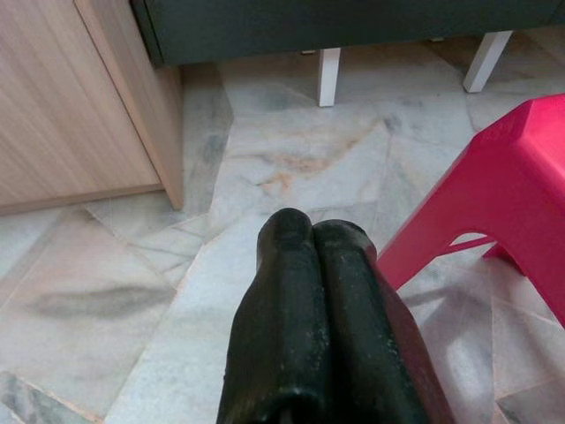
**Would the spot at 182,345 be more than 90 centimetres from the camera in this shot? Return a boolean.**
false

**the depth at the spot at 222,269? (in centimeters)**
65.9

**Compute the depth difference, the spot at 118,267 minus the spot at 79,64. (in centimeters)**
22.0

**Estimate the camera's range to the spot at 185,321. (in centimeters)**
60.9

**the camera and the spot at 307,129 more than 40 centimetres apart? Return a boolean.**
true

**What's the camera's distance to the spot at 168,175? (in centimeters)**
64.4

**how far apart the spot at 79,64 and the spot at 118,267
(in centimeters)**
36.5

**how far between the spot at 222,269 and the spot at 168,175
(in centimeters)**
19.7

